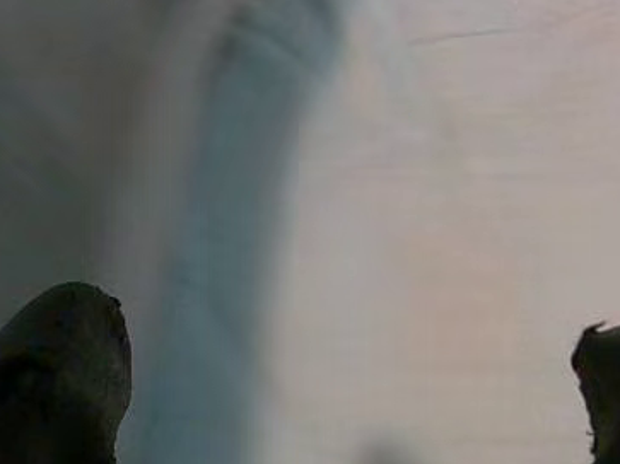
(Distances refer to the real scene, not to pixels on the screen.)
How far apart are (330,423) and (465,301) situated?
0.173 feet

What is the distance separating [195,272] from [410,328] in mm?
79

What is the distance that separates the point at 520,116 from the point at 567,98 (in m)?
0.02

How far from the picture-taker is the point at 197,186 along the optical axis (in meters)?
0.26

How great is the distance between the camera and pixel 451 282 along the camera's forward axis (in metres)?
0.21

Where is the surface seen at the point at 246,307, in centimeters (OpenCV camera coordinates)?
(-2.1, 2.5, 22.6)

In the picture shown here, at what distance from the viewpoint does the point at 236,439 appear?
7.90 inches

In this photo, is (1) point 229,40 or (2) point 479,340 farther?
(1) point 229,40

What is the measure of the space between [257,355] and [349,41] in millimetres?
138

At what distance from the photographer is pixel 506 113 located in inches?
9.36

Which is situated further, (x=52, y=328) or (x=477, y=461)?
(x=477, y=461)

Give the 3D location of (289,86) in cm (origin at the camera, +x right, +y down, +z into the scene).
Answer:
(-0.8, -5.7, 27.9)

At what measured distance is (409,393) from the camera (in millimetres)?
192

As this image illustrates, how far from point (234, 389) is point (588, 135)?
0.445 ft

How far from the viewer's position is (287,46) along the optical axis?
0.29 m

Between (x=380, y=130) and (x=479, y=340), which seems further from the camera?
(x=380, y=130)

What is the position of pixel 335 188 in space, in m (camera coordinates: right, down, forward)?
(0.009, -0.015, 0.244)

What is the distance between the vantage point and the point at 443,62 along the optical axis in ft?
0.86

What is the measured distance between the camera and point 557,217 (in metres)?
0.21

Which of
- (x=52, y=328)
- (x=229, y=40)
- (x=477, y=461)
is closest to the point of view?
(x=52, y=328)

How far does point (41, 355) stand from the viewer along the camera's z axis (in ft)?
0.25

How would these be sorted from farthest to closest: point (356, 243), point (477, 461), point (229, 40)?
1. point (229, 40)
2. point (356, 243)
3. point (477, 461)

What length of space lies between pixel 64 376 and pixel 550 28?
8.93 inches
